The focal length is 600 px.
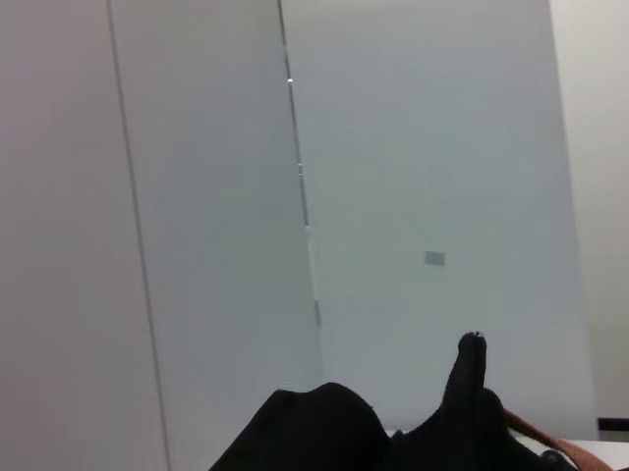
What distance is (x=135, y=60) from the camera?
627mm

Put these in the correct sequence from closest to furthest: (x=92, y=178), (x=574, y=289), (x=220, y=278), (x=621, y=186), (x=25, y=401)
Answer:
1. (x=25, y=401)
2. (x=92, y=178)
3. (x=220, y=278)
4. (x=574, y=289)
5. (x=621, y=186)

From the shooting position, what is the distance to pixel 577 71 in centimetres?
196.9

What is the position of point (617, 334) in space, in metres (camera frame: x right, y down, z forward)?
(1.022, 0.317, 1.997)

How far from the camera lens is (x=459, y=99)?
90.2 cm

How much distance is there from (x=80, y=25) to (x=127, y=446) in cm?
40.0

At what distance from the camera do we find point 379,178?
0.949 metres

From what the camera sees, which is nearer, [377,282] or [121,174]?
[121,174]

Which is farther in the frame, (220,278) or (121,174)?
(220,278)

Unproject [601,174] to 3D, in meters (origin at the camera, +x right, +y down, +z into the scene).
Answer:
(0.959, -0.210, 1.974)

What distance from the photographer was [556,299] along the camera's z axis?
878 millimetres

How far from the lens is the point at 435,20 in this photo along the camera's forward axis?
0.906m

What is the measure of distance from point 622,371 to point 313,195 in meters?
1.536

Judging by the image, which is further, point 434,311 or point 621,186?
point 621,186

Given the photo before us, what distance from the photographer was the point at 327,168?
974 mm

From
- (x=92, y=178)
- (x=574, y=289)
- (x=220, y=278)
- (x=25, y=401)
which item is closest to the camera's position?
(x=25, y=401)

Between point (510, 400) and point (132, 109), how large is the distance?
26.70 inches

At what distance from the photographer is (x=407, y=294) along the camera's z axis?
94.6 cm

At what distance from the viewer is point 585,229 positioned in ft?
6.574

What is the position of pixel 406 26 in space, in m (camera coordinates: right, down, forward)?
(0.150, -0.323, 0.920)

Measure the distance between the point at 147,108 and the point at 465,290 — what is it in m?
0.542

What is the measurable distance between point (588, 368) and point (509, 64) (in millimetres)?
455

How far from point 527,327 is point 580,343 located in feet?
0.243
